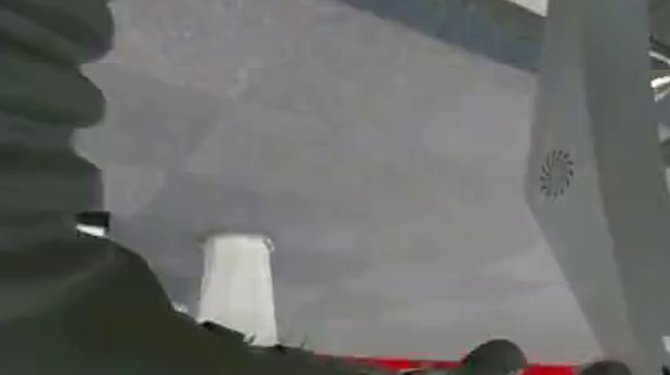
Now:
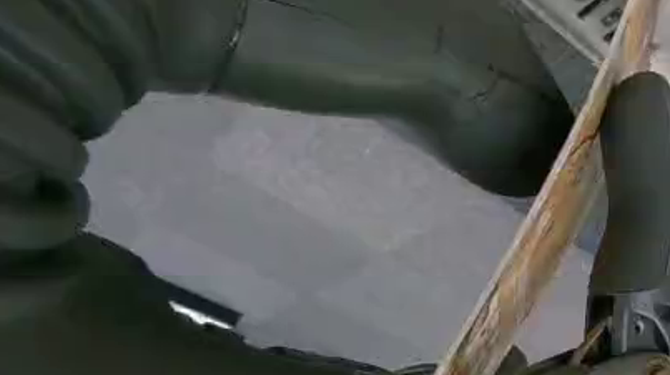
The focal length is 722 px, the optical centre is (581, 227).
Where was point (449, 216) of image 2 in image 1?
[290, 34]
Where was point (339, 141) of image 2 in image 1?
out of view
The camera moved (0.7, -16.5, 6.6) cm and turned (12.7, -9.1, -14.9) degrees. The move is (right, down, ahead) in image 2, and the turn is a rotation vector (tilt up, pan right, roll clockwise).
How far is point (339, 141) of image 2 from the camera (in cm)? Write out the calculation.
Same point in image 1: out of view, so can't triangulate
Depth by eye ≈ 159.1 cm
